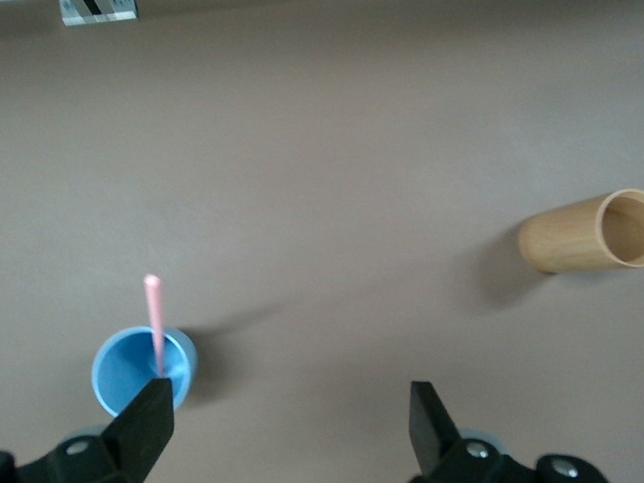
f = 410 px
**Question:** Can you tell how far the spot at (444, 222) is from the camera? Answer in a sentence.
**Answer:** The depth of the spot at (444, 222) is 0.507 m.

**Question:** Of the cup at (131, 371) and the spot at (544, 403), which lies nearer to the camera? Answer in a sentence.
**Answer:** Between the cup at (131, 371) and the spot at (544, 403), the one that comes first in depth is the cup at (131, 371).

